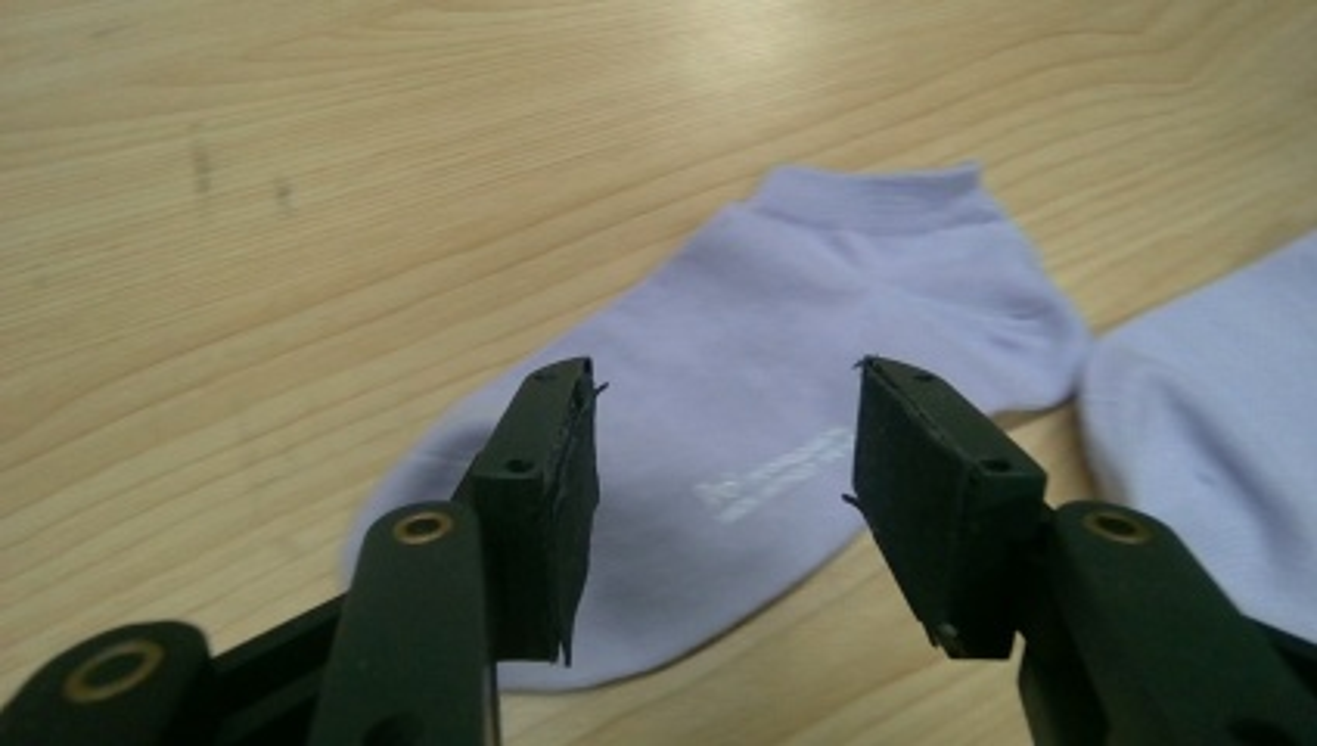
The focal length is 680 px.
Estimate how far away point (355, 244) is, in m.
0.185
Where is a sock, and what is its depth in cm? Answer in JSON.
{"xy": [852, 265], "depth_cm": 17.6}
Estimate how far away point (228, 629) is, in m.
0.140
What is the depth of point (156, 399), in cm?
16.3
